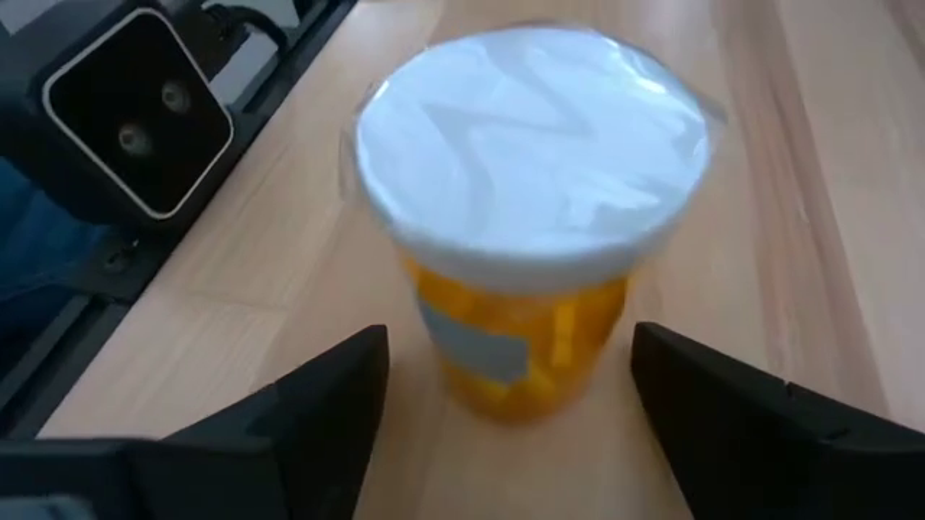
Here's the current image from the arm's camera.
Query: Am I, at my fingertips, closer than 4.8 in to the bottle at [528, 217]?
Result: Yep
